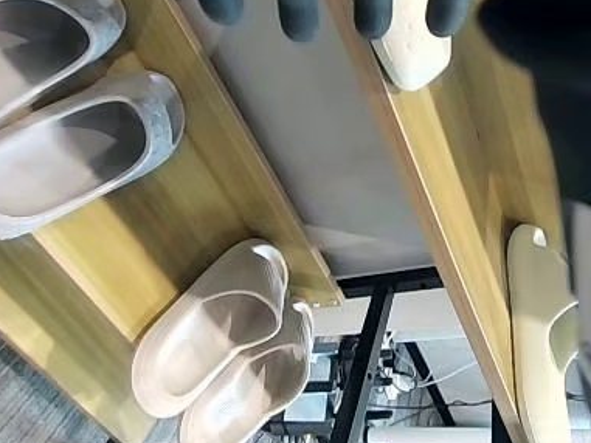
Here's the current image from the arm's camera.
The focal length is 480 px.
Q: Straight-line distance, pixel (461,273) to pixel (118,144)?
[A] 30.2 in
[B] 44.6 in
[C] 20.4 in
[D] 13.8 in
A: D
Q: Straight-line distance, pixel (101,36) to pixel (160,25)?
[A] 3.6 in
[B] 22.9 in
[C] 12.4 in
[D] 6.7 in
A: A
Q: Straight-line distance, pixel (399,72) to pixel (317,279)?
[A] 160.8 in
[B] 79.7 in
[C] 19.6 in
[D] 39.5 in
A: C
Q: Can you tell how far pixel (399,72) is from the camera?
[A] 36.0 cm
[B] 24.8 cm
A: B
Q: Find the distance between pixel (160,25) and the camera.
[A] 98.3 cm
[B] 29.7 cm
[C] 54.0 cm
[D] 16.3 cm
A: C
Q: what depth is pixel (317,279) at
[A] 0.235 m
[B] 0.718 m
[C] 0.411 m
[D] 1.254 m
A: B
